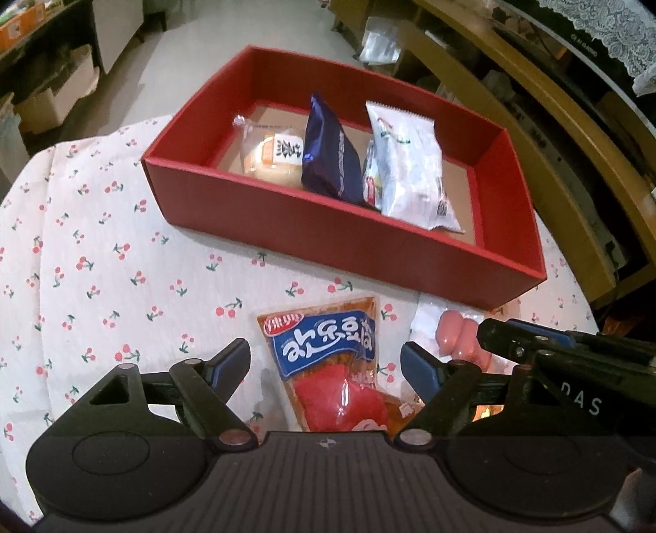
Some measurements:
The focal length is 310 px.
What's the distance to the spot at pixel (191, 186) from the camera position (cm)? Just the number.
16.9

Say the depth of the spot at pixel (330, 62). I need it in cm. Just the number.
24.6

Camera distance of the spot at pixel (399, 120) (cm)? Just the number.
26.6

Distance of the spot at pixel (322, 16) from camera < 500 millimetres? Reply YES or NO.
NO

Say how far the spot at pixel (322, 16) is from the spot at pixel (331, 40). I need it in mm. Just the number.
480

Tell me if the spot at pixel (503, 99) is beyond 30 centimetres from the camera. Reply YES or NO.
YES

